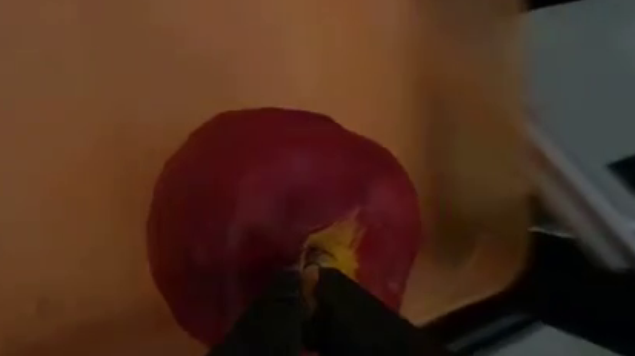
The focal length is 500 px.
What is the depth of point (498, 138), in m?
0.20
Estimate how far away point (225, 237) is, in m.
0.11
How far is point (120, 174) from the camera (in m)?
0.19
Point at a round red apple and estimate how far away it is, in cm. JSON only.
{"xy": [285, 240], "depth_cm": 11.2}
